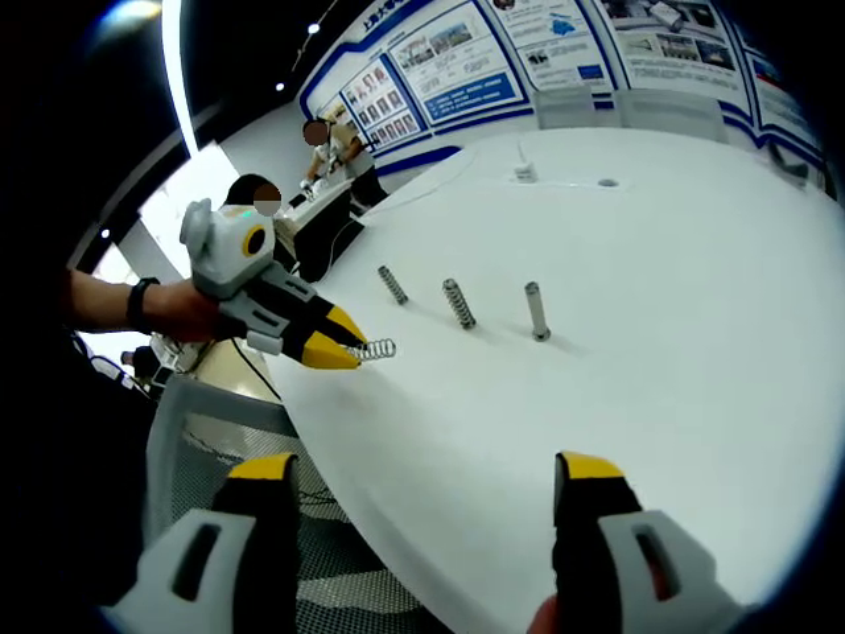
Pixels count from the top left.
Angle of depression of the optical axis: 37 deg
